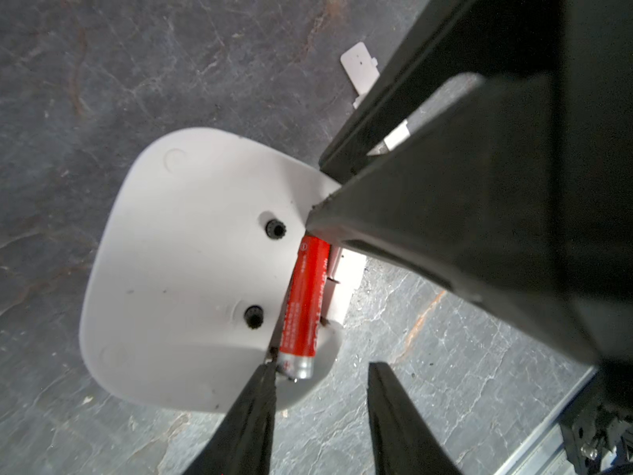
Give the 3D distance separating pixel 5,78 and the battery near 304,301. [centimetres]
12.9 centimetres

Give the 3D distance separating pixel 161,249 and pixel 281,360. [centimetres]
5.3 centimetres

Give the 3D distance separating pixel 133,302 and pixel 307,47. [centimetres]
12.7 centimetres

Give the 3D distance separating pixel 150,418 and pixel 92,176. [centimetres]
10.1 centimetres

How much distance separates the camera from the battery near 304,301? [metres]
0.095 metres

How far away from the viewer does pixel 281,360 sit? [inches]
3.7 inches

